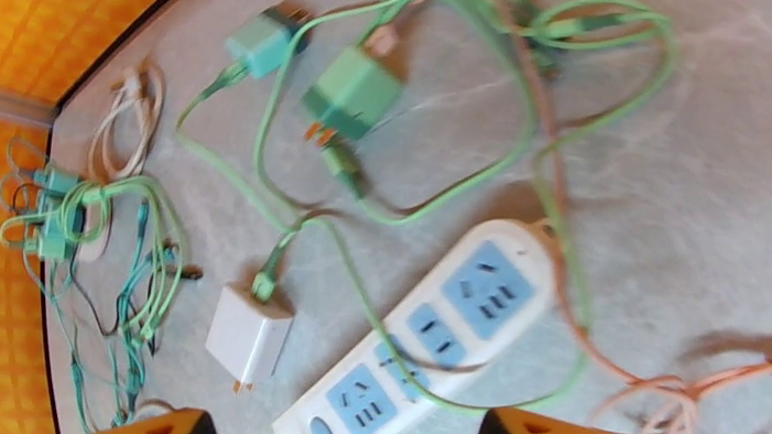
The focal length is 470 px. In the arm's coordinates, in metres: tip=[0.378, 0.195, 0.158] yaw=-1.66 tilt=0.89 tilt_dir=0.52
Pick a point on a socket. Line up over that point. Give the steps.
Socket: at (421, 344)
Where the gripper would land: (513, 344)
Gap right in the picture ≈ -0.044 m
Gap up in the picture ≈ 0.001 m
Picture right, in the arm's axes = (cos(yaw), sin(yaw)) = (cos(-1.66), sin(-1.66)) = (-0.089, -0.996)
Picture up, in the arm's axes = (-sin(yaw), cos(yaw)) = (0.996, -0.089)
Move = gap right × picture right + gap up × picture up = -0.044 × (-0.089, -0.996) + 0.001 × (0.996, -0.089) = (0.005, 0.044) m
New position = tip + move = (0.378, 0.195) + (0.005, 0.044) = (0.383, 0.239) m
Distance to move = √(0.005² + 0.044²) = 0.044 m
Lined up already (within 0.02 m)? 0.044 ≥ 0.02, so no
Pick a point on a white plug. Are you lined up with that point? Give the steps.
White plug: at (248, 337)
Where the gripper would land: (513, 344)
Gap right in the picture ≈ -0.164 m
Gap up in the picture ≈ -0.004 m
Picture right, in the arm's axes = (cos(yaw), sin(yaw)) = (cos(-1.66), sin(-1.66)) = (-0.089, -0.996)
Picture up, in the arm's axes = (-sin(yaw), cos(yaw)) = (0.996, -0.089)
Move = gap right × picture right + gap up × picture up = -0.164 × (-0.089, -0.996) + (-0.004) × (0.996, -0.089) = (0.011, 0.164) m
New position = tip + move = (0.378, 0.195) + (0.011, 0.164) = (0.389, 0.359) m
Distance to move = √(0.011² + 0.164²) = 0.164 m
Lined up (within 0.02 m)? 0.164 ≥ 0.02, so no
